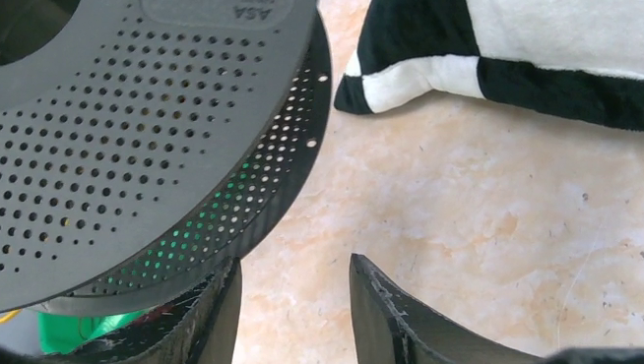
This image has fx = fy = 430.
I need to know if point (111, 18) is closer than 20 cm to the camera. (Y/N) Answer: Y
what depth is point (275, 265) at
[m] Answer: ~0.469 m
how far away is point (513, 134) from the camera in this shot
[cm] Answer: ~38.7 cm
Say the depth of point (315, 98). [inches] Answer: ~7.0 in
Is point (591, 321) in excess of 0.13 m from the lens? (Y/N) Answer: Y
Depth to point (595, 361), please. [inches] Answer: ~1.3 in
